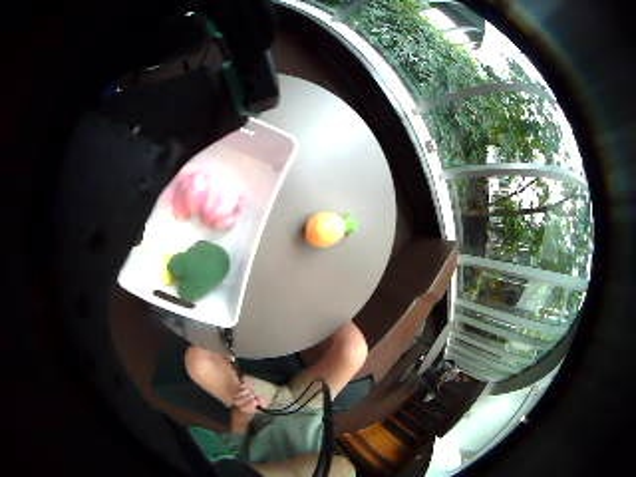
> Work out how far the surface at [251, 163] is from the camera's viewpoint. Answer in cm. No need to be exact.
~31 cm
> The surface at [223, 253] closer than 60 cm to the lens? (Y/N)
Y
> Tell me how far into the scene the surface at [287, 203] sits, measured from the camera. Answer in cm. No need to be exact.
~38 cm
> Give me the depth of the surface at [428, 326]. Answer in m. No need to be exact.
~2.13 m
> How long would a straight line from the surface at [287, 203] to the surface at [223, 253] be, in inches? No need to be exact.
~8 in
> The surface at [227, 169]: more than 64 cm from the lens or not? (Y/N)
N
